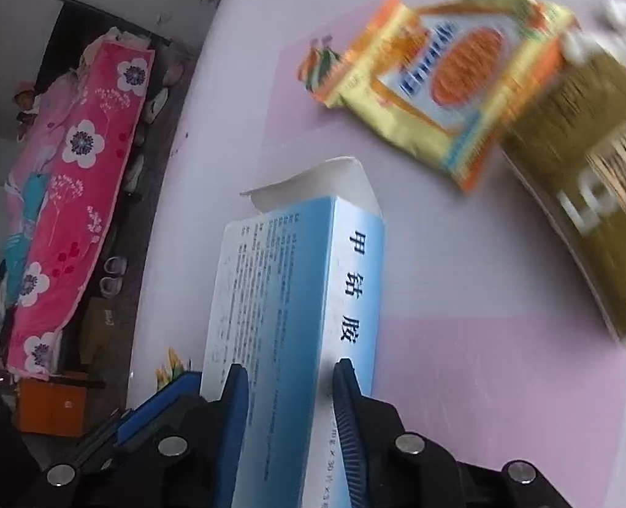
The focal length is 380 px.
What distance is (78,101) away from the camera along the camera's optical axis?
1670 millimetres

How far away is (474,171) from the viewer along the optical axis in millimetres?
128

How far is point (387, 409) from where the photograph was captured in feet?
0.29

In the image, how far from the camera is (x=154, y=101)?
1986mm

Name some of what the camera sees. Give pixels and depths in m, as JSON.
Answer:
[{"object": "yellow snack wrapper", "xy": [457, 69], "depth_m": 0.138}]

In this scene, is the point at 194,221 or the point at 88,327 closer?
the point at 194,221

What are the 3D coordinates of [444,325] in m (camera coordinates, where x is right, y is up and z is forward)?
(0.047, -0.025, 0.127)

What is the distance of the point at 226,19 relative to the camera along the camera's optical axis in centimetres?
36.2

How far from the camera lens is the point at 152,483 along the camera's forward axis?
0.06m

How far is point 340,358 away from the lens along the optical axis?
12.7 centimetres

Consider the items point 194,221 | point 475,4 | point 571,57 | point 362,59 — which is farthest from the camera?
point 194,221

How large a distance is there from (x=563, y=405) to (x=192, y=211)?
26.5 cm

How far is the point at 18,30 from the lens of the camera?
155.7 centimetres

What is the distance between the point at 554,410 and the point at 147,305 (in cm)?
30.0

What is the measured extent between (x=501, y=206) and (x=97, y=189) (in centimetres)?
201.0

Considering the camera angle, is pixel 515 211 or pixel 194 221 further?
pixel 194 221

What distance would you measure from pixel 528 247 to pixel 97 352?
2.22 m

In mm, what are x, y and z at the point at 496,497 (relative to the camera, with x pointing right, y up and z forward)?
(40, -50, 61)
